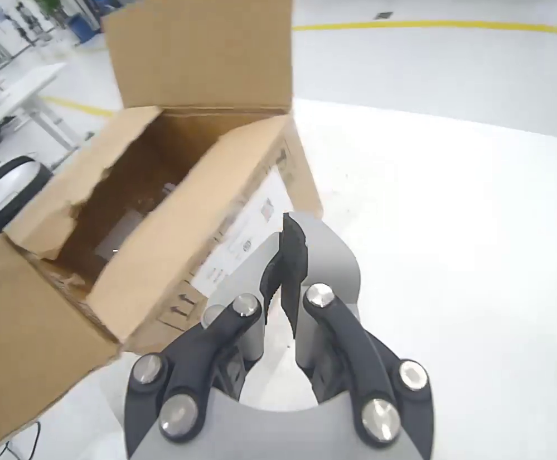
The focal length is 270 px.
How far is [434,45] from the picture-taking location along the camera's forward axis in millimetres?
1524

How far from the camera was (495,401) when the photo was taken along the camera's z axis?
0.669ft

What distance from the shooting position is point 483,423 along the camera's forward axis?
199 millimetres

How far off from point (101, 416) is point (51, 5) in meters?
6.916

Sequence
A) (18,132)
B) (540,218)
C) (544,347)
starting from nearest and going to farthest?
(544,347) < (540,218) < (18,132)

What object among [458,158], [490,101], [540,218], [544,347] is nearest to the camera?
[544,347]

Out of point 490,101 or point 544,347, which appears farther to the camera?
point 490,101

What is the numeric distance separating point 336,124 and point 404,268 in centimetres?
28.5

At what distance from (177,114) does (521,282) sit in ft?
1.384

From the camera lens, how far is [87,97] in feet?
10.345

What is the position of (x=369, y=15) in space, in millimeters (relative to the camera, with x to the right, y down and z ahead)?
(691, -1649, 1974)

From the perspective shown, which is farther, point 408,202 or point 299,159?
point 408,202

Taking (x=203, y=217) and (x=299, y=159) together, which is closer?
(x=203, y=217)

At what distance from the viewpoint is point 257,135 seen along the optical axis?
244 millimetres

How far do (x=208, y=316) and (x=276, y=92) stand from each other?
0.215 meters

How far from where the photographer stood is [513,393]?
20.1cm

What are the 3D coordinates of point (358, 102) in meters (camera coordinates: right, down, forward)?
(0.437, -0.703, 1.458)

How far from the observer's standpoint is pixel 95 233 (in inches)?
14.25

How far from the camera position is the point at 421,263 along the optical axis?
0.289 meters

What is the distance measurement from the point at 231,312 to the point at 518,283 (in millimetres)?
299

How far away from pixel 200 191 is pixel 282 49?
134mm

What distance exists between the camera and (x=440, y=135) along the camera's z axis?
373 mm

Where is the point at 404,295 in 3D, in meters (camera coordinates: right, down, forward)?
(0.133, 0.069, 0.278)
